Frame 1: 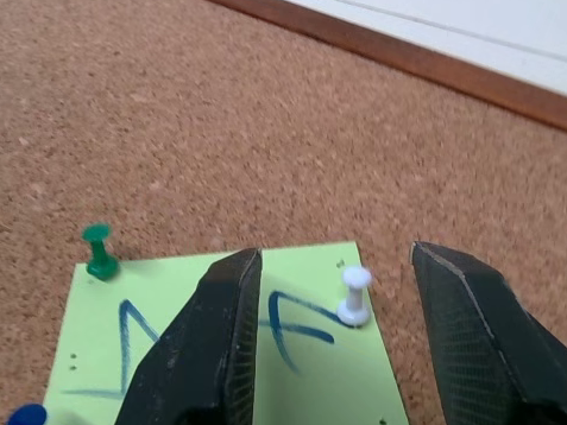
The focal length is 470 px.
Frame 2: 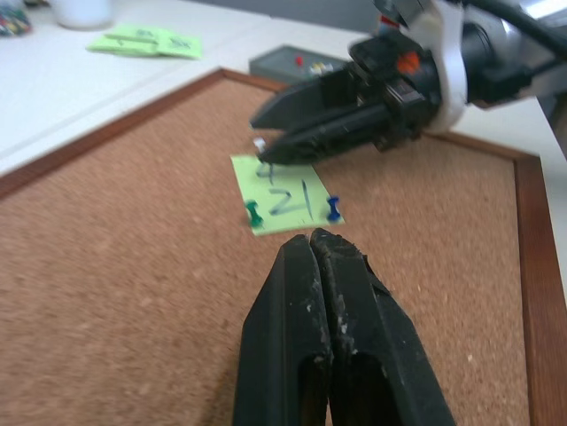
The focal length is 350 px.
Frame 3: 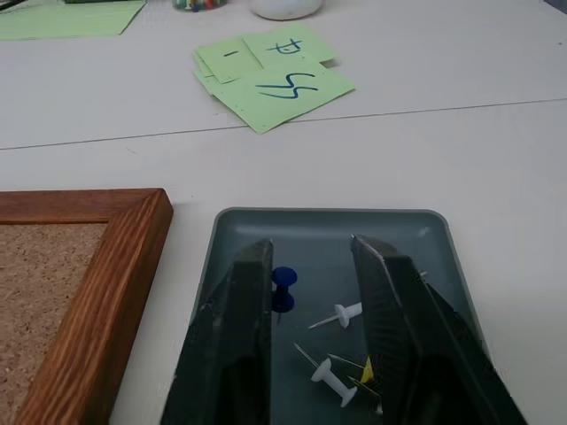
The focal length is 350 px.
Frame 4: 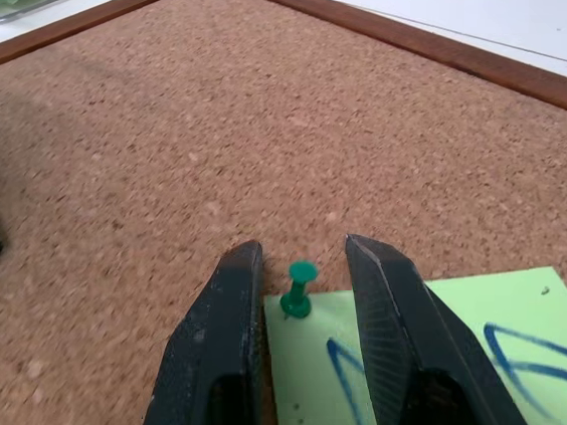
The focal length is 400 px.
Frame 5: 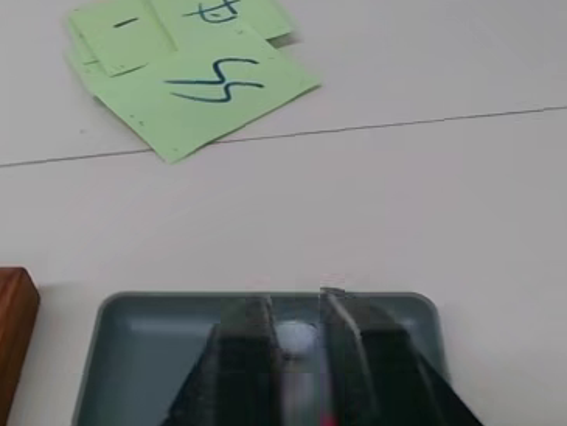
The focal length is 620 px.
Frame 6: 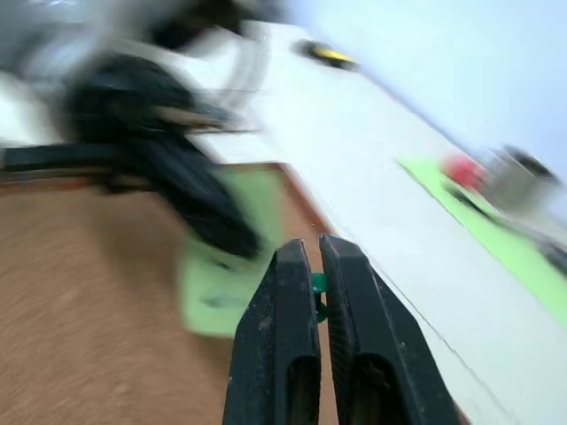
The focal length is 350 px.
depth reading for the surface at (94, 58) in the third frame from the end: 0.19 m
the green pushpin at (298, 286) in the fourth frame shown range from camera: 0.09 m
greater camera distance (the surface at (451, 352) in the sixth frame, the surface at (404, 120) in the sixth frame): The surface at (404, 120) in the sixth frame
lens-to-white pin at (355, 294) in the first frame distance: 0.11 m
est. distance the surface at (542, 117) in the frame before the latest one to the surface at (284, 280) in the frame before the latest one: 0.14 m
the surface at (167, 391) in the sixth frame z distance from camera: 0.19 m
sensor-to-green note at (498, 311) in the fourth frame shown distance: 0.10 m
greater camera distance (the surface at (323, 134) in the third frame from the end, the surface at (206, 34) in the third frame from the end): The surface at (206, 34) in the third frame from the end
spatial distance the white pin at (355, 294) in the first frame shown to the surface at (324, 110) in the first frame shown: 0.08 m
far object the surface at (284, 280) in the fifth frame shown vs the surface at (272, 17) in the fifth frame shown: The surface at (272, 17) in the fifth frame shown
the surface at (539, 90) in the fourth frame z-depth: 0.15 m
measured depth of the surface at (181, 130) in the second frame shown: 0.25 m
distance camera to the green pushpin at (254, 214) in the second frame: 0.18 m
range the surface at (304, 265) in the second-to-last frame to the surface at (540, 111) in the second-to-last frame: 0.13 m
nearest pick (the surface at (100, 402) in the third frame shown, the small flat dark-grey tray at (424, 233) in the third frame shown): The surface at (100, 402) in the third frame shown
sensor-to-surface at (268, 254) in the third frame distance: 0.09 m
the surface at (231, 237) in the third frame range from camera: 0.16 m
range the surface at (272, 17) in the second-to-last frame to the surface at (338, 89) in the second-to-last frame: 0.06 m
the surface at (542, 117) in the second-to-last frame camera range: 0.26 m
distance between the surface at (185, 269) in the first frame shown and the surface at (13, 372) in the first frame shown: 0.04 m
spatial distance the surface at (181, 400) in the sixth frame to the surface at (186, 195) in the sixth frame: 0.12 m
